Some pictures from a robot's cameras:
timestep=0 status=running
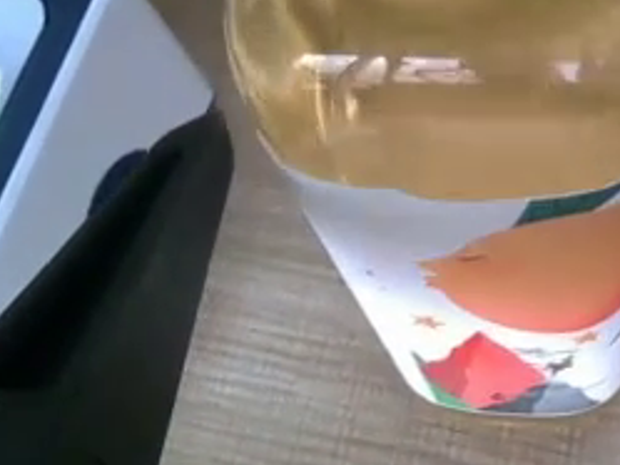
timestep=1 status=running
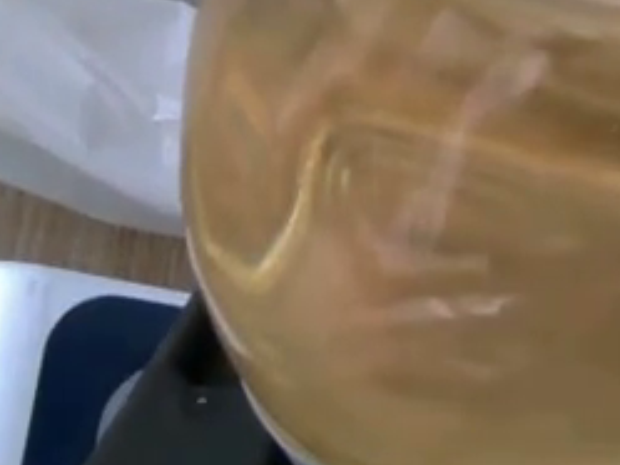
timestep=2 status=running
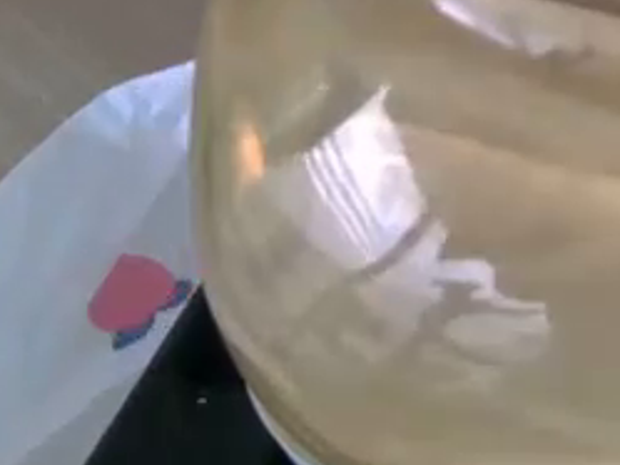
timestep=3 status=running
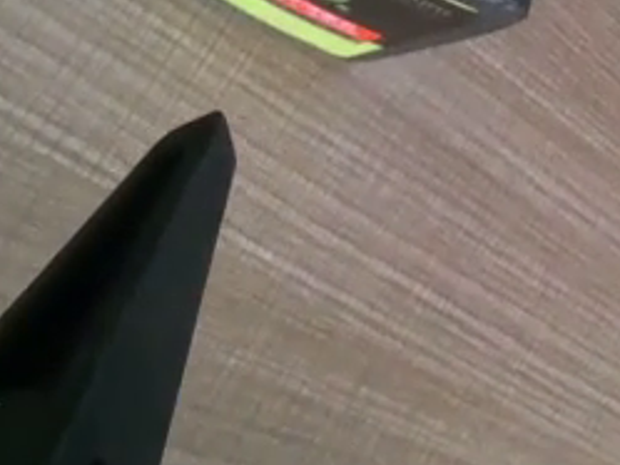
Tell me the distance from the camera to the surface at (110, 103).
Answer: 207 millimetres.
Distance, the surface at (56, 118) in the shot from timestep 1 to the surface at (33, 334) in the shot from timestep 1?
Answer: 35 millimetres.
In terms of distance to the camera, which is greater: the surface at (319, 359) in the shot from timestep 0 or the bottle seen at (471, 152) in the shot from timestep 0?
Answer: The surface at (319, 359) in the shot from timestep 0.
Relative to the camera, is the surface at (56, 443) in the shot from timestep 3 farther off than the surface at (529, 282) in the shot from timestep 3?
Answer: No.
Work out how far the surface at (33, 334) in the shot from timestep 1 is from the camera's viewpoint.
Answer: 142 millimetres.
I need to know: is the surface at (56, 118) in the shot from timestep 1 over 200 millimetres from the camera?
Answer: No.
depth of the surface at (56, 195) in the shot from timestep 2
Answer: 243 millimetres.
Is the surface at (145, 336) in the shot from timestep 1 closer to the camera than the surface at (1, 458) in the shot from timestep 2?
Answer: Yes.
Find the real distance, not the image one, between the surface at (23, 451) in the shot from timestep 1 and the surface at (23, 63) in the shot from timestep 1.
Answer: 60 millimetres.
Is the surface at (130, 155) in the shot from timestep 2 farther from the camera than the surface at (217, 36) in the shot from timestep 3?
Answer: Yes.
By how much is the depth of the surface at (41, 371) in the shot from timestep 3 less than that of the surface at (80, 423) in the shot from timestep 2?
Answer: 150 millimetres.
